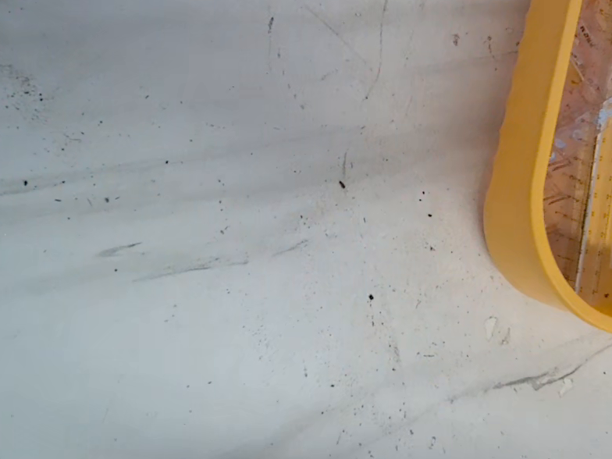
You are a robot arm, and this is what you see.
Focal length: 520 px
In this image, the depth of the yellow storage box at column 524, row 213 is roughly 8.2 in.
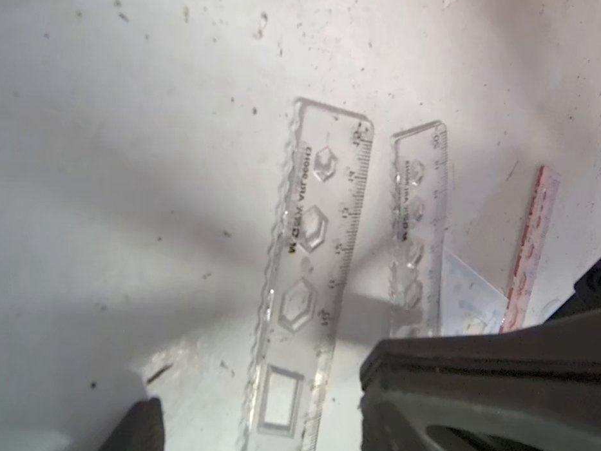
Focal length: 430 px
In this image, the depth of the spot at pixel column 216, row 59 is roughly 3.4 in.
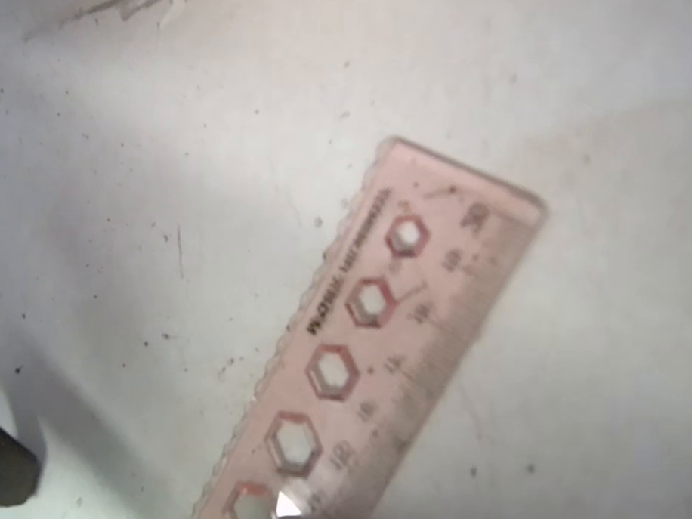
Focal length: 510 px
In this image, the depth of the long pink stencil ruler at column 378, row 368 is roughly 3.9 in.
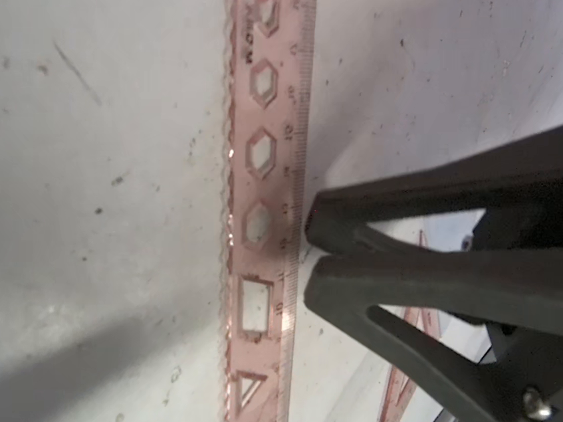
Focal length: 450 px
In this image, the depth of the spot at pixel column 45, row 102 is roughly 3.0 in.
